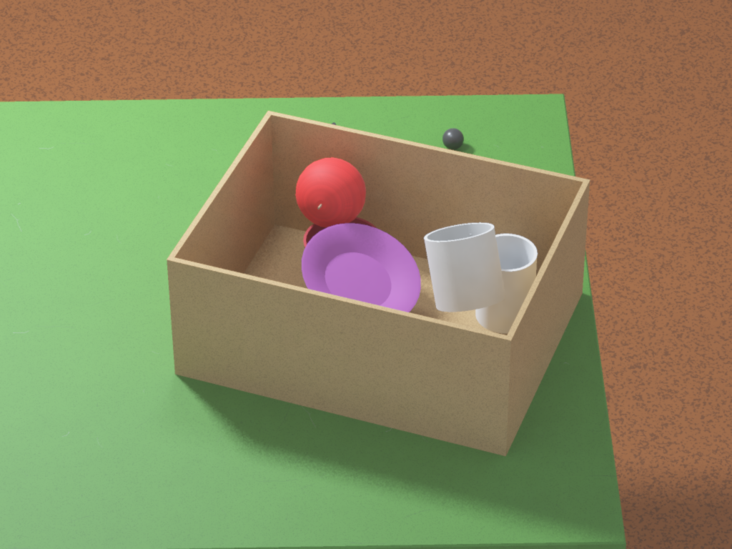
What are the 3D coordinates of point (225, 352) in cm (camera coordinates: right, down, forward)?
(-15.9, 8.8, 280.2)

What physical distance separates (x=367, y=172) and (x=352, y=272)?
154 millimetres

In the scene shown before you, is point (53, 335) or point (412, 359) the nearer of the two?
point (412, 359)

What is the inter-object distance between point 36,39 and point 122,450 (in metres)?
1.869

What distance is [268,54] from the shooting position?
14.590 feet

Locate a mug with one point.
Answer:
(465, 267)

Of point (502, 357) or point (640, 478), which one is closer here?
point (502, 357)

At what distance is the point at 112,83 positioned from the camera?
4379 mm

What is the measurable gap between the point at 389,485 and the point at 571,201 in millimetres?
415

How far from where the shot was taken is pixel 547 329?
2.813 meters

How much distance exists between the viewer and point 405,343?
106.08 inches

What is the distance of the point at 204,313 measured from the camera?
9.107 ft

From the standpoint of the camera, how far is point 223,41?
4.479m

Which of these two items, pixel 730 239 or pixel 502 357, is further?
pixel 730 239

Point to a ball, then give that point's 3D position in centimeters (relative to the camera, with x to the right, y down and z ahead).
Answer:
[452,139], at (11.1, -17.3, 316.5)

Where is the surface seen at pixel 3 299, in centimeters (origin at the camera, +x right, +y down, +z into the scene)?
(-43.3, 2.9, 295.8)

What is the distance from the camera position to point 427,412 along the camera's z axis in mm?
2747

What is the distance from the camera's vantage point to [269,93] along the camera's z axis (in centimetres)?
435.5

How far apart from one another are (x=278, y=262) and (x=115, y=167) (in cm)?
29.0
